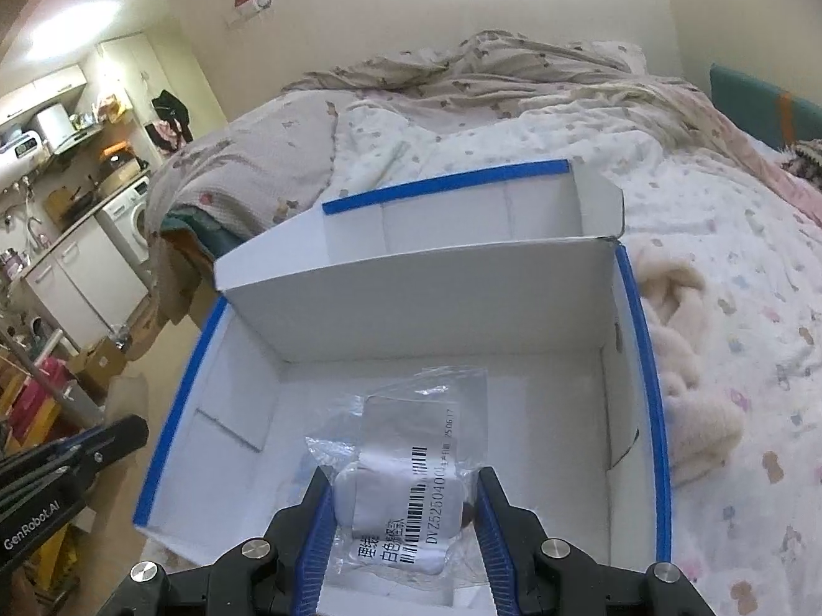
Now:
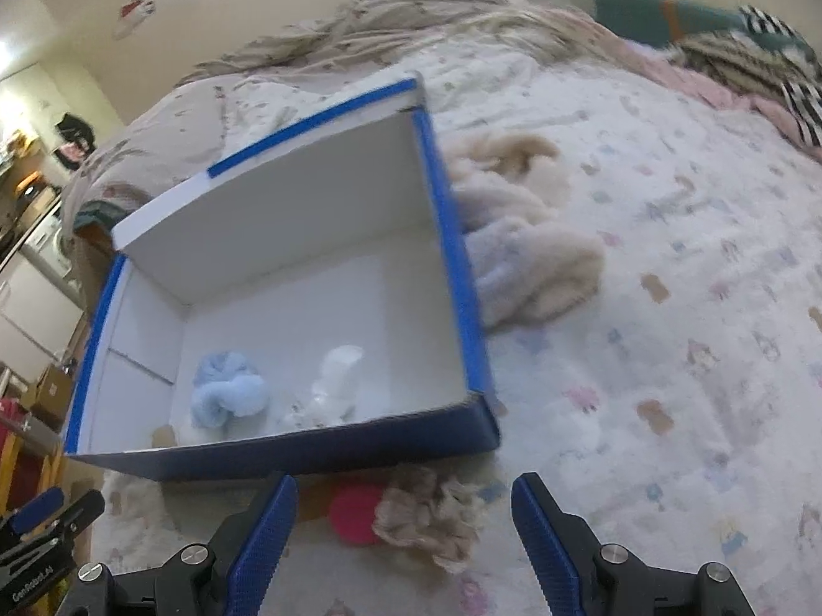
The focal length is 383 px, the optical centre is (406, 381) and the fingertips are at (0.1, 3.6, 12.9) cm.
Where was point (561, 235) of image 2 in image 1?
[716, 410]
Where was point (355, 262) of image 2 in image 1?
[498, 379]
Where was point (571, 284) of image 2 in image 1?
[707, 457]
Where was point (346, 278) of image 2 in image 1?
[486, 395]
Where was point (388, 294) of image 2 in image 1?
[533, 428]
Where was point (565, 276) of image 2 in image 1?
[706, 451]
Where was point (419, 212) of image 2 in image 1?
[577, 339]
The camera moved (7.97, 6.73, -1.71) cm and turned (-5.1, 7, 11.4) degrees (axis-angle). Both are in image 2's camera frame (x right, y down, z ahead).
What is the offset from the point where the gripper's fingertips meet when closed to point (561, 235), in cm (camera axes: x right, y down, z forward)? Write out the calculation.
In image 1: (716, 410)
Lens distortion: too large to triangulate
Estimated depth ~ 24.8 cm
Right of the camera ~ 11.3 cm
Down from the camera ~ -10.6 cm
From the fingertips = (right, down, depth) - fingertips = (11.3, -10.6, 24.8) - (0.1, 3.6, 12.9) = (11.2, -14.2, 11.9) cm
Between the fingers? no
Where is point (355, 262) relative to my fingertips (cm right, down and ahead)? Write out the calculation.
In image 1: (498, 379)
Lens distortion: small
Without the rotation = (498, 379) rotated by (5.1, -7, -11.4) degrees = (445, 332)
Shift in x = 445 - 355 = 90 px
Pixels from centre = 445 - 406 = 39 px
Depth = (focal length * move right - pixels from centre * move ahead) / shift = (383 * 7.97 - 39 * (-1.71)) / 90 = (3052.51 - (-66.69)) / 90 = 3119.2 / 90 = 34.7 cm
Right of the camera ~ -4.9 cm
Down from the camera ~ -11.2 cm
From the fingertips = (right, down, depth) - fingertips = (-4.9, -11.2, 34.7) - (0.1, 3.6, 12.9) = (-5.0, -14.8, 21.8) cm
Between the fingers? no
